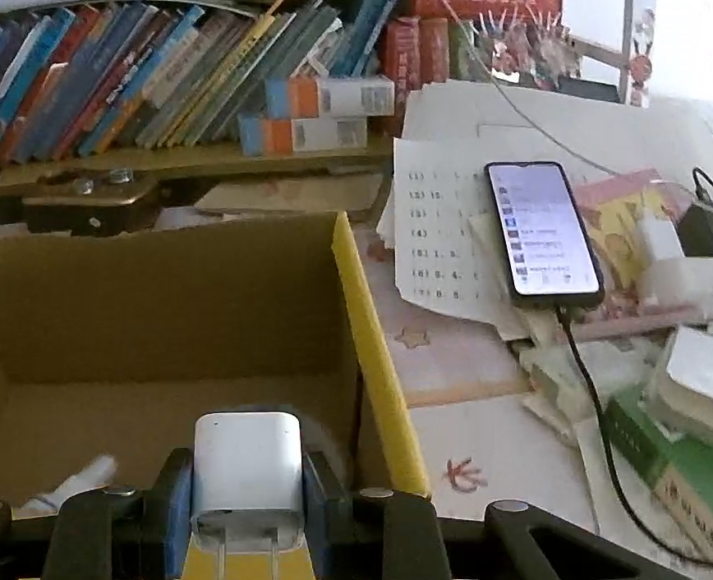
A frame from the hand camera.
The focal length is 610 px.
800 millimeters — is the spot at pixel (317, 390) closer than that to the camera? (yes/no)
yes
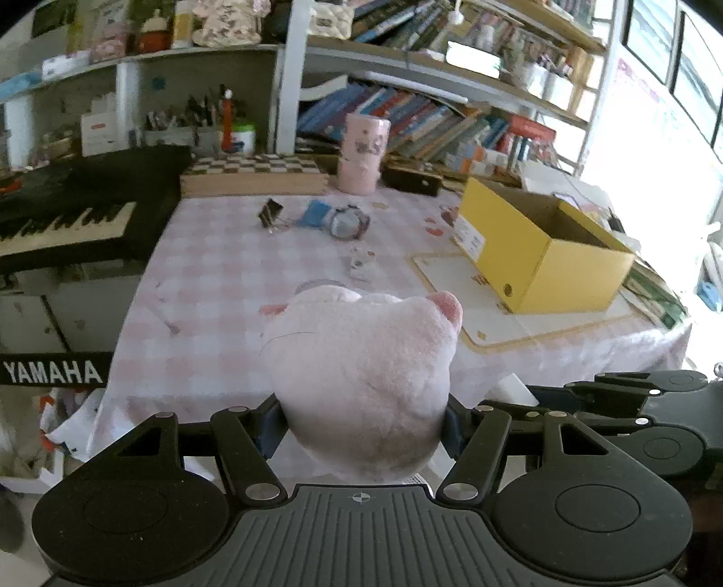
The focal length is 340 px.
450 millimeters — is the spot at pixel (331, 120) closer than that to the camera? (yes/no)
no
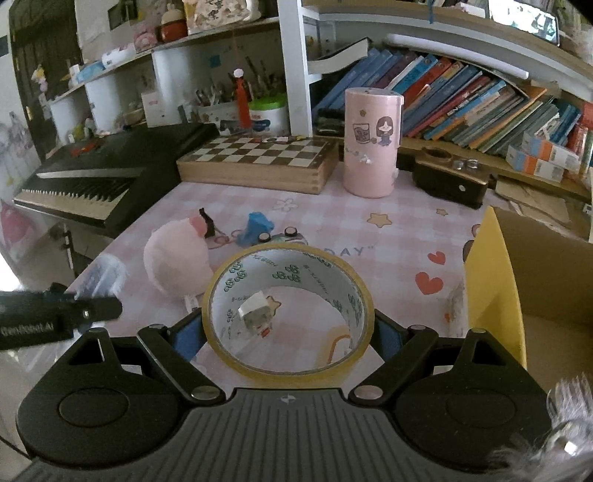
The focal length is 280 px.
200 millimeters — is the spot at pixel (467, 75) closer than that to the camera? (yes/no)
no
